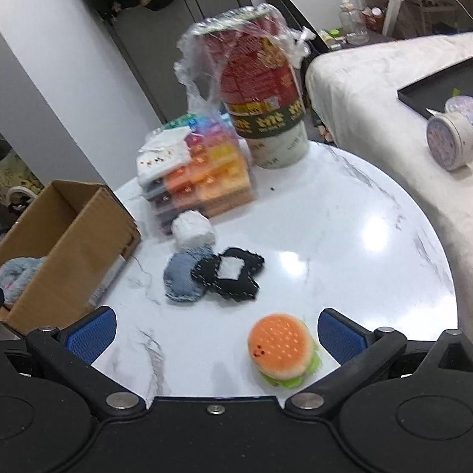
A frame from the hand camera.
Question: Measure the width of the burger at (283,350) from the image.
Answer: 0.049 m

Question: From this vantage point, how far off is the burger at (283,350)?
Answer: 0.221 m

